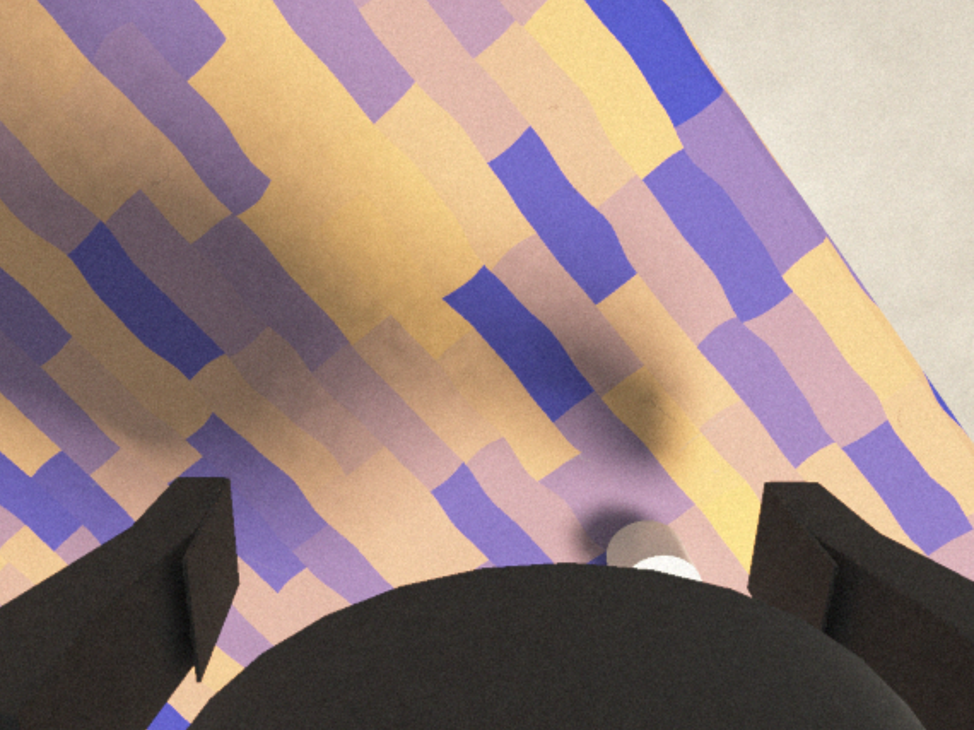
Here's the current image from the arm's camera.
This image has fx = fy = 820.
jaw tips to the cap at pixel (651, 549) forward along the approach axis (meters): 0.017
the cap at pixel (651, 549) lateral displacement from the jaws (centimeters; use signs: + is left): -3.1
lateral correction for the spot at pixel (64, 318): left
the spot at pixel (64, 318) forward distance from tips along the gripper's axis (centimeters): 3.0
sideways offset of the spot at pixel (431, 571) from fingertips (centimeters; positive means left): 1.1
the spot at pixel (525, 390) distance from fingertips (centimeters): 3.3
